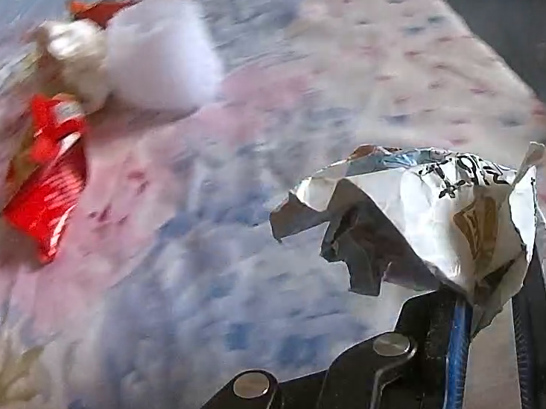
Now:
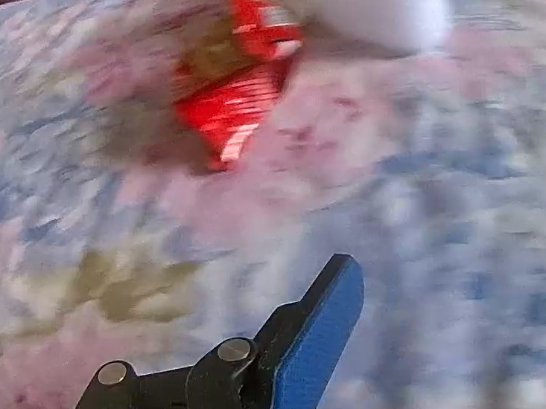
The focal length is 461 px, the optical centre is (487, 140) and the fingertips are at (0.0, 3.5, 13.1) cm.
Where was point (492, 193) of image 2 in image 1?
[251, 241]
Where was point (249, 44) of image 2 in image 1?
[39, 147]
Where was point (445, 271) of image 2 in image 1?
[211, 324]
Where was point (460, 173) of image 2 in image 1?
[223, 226]
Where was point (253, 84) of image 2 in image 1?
[60, 178]
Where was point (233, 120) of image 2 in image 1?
[51, 214]
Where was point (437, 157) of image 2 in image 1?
[205, 214]
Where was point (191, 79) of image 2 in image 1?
[14, 184]
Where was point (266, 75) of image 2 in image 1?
[68, 166]
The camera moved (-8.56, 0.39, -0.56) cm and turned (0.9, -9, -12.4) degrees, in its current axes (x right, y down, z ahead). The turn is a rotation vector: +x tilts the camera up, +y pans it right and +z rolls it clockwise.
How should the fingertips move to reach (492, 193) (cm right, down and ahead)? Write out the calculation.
Match in image 1: (251, 241)
Lens distortion: too large to triangulate
Depth by eye ~ 20.3 cm
Right of the camera = (x - centre x) * depth / focal length = (492 - 487) * 20.3 / 461 = 0.2 cm
Down from the camera = (y - centre y) * depth / focal length = (193 - 140) * 20.3 / 461 = 2.3 cm
From the fingertips = (right, down, depth) - fingertips = (0.2, 2.3, 20.3) - (0.0, 3.5, 13.1) = (0.2, -1.2, 7.2) cm
Between the fingers? no
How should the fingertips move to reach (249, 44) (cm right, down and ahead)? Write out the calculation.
Match in image 1: (39, 147)
Lens distortion: too large to triangulate
Depth by eye ~ 19.1 cm
Right of the camera ~ -11.0 cm
Down from the camera ~ -4.5 cm
From the fingertips = (right, down, depth) - fingertips = (-11.0, -4.5, 19.1) - (0.0, 3.5, 13.1) = (-11.0, -8.0, 6.0) cm
Between the fingers? no
